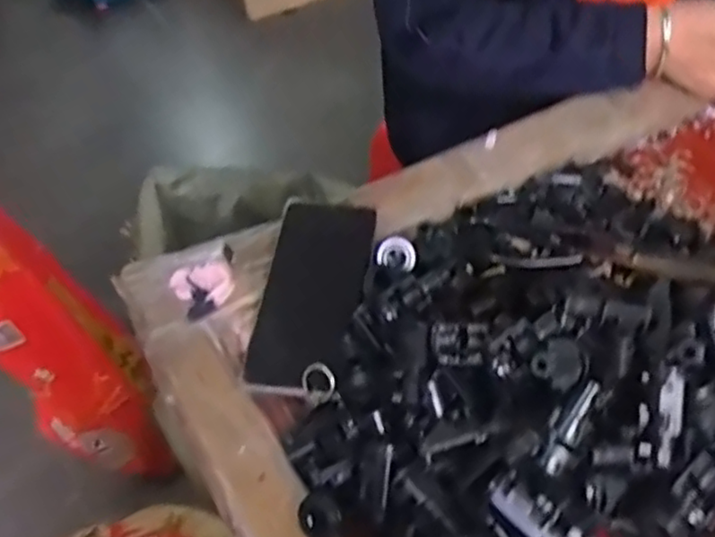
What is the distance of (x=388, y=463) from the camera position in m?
0.38

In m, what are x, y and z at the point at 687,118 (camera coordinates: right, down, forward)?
(0.324, -0.147, 0.664)

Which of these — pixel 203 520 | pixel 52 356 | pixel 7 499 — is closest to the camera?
pixel 52 356

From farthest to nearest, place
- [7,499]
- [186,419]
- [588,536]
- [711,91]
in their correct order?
[7,499] → [711,91] → [186,419] → [588,536]

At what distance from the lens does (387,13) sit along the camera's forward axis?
66.3cm

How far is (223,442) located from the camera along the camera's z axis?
44.6 cm

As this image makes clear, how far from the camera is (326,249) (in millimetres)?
520

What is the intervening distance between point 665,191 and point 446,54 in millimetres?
234

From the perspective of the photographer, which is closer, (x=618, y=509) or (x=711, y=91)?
(x=618, y=509)

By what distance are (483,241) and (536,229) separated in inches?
1.95

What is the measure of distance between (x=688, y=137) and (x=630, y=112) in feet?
0.24

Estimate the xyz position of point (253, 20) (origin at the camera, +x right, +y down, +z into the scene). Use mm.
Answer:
(-382, -913, 2576)

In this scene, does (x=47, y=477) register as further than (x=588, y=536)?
Yes

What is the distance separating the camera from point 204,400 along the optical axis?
0.47 m

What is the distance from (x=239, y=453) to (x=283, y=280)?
0.448ft

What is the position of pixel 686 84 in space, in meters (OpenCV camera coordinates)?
(0.302, -0.169, 0.622)

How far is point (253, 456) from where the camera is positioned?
0.43 metres

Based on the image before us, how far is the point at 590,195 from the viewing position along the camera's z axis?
1.829 ft

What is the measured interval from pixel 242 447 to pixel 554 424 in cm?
19.4

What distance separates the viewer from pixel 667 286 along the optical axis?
43.0 cm

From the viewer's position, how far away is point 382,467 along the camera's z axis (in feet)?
1.27

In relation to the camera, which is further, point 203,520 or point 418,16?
point 203,520

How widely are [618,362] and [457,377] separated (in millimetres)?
101
